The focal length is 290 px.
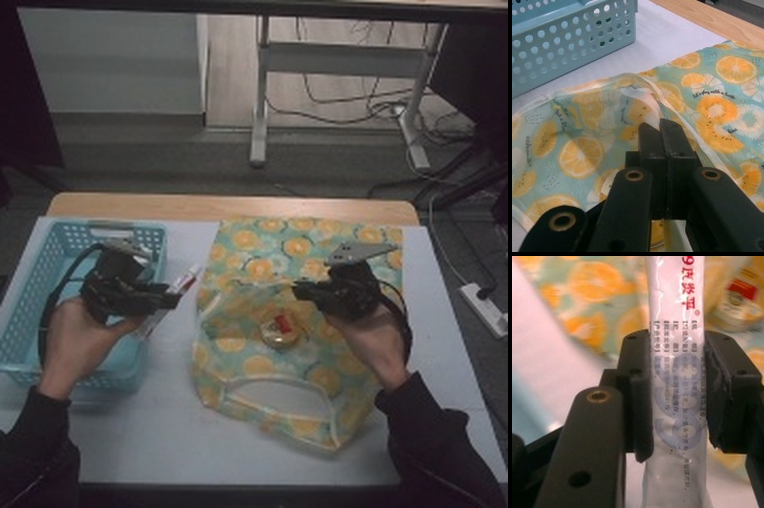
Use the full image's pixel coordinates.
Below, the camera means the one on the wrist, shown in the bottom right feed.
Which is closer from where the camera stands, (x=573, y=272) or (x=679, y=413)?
(x=679, y=413)

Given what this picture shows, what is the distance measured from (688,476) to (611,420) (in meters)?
0.04

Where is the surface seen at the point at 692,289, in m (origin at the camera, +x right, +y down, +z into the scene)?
(0.016, -0.028, 0.084)

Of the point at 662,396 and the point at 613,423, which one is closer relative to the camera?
the point at 613,423

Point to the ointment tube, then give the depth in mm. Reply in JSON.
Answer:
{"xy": [675, 356], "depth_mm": 87}

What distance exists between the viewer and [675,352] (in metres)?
0.09

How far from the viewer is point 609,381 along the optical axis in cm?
8.7

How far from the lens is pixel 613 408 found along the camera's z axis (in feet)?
0.23

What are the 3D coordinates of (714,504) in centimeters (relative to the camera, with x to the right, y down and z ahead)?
(5.9, 9.4, 21.4)

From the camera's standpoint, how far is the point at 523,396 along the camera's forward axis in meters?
0.23

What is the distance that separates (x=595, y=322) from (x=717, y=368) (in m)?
0.17

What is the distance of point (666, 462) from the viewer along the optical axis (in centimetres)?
9.3

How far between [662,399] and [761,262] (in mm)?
301

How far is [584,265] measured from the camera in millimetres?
277

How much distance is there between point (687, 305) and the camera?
3.32 inches

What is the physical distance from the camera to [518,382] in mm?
229

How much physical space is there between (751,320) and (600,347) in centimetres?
14.0
